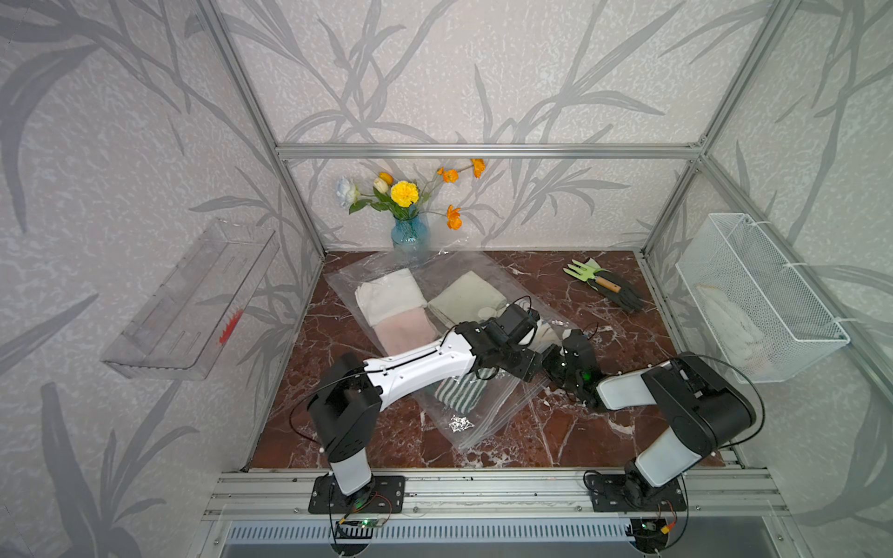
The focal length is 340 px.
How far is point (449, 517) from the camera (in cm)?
73.4
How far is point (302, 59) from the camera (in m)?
0.803
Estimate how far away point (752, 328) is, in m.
0.776
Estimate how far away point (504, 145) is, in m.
0.974
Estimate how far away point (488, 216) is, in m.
1.169
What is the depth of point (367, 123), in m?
0.920
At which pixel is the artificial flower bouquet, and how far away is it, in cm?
(403, 198), 92.3 cm
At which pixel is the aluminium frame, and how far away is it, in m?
(701, 156), 0.956 m
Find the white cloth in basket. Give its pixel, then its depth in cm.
(747, 347), 73.9 cm
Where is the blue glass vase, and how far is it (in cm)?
(407, 235), 112.8 cm
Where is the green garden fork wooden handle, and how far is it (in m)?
(601, 281), 1.117 m
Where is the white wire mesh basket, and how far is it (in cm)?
(779, 330), 60.9 cm
